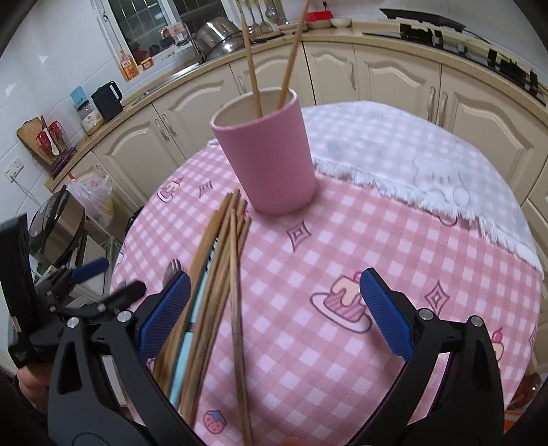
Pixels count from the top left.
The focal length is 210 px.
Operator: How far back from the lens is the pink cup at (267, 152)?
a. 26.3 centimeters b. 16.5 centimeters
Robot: b. 16.5 centimeters
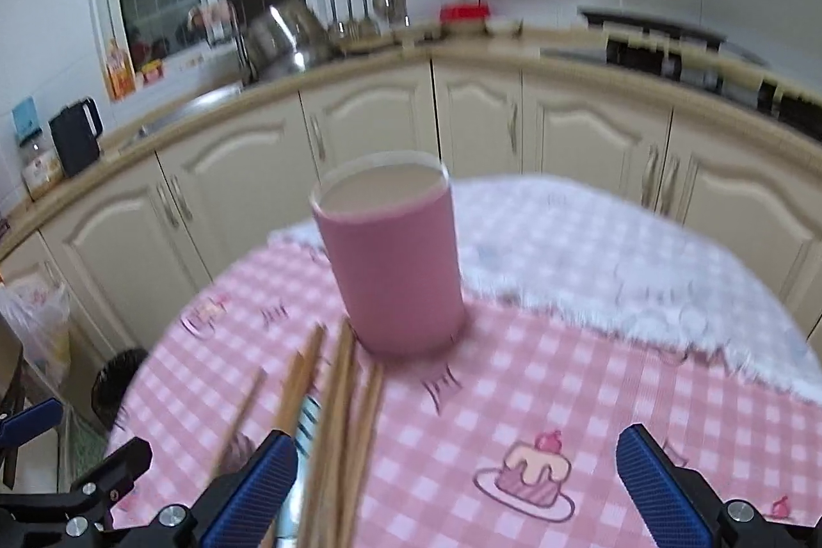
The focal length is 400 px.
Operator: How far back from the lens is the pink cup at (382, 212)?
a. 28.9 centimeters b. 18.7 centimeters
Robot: b. 18.7 centimeters
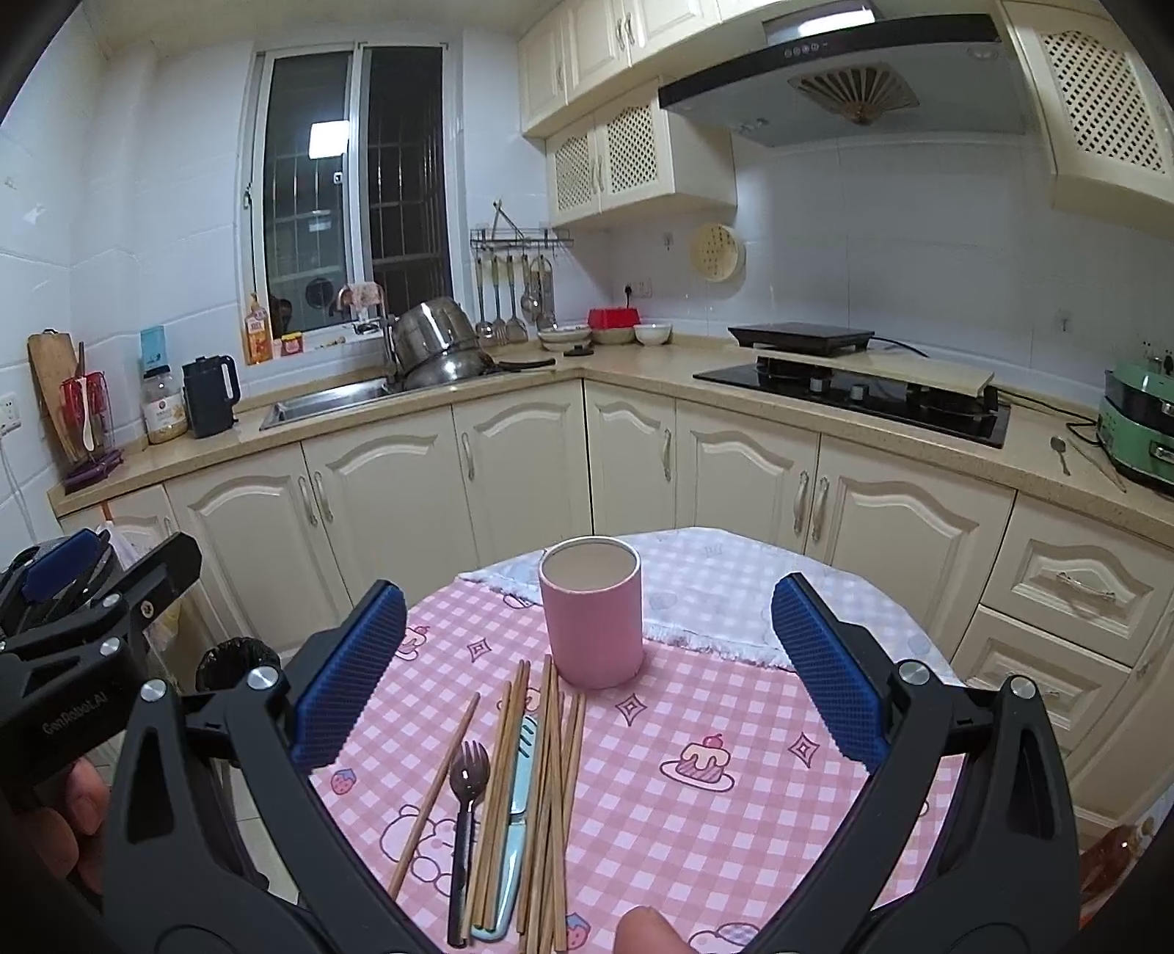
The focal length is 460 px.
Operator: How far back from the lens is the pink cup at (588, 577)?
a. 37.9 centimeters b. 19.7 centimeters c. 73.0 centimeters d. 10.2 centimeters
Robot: a. 37.9 centimeters
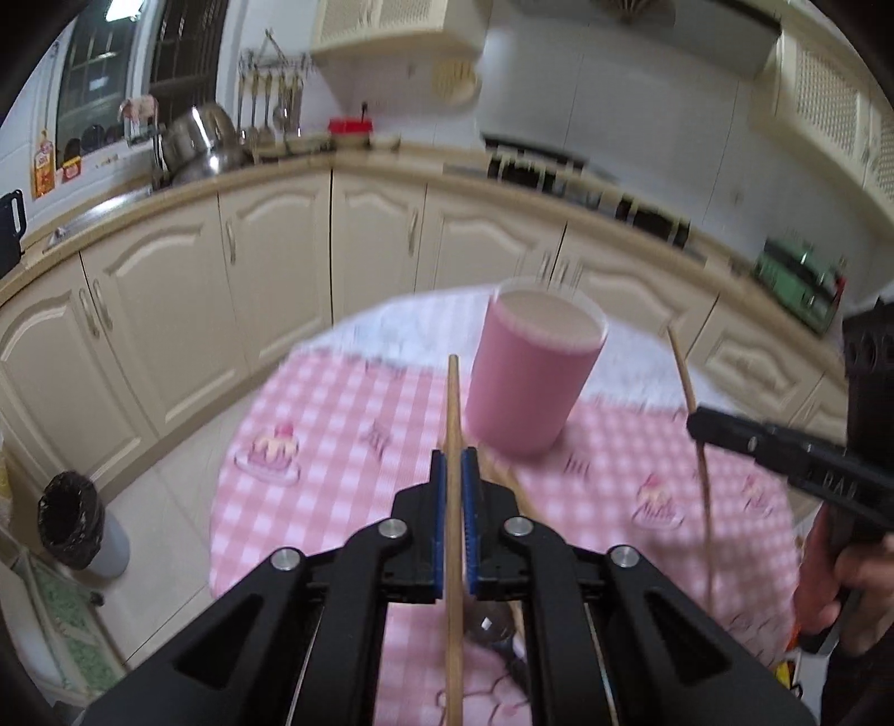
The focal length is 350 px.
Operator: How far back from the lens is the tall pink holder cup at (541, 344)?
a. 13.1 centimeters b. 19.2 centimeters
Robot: b. 19.2 centimeters
